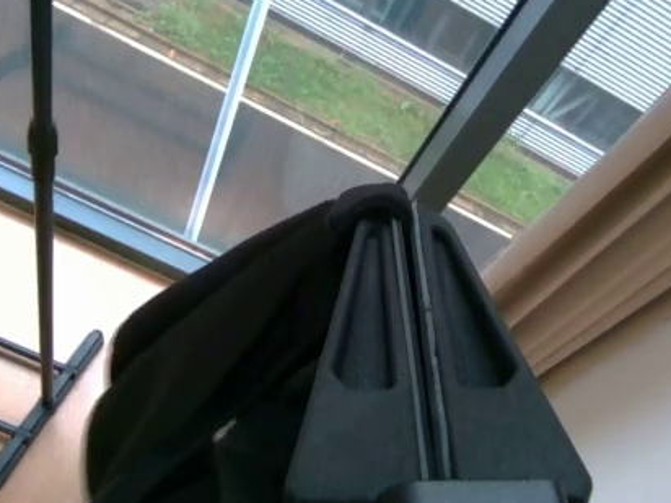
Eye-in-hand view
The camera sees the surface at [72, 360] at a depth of 43in.
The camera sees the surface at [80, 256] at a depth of 47in.
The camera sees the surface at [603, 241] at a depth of 23in.
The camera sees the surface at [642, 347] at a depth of 25in.
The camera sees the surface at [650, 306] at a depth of 24in.
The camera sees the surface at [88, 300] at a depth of 45in.
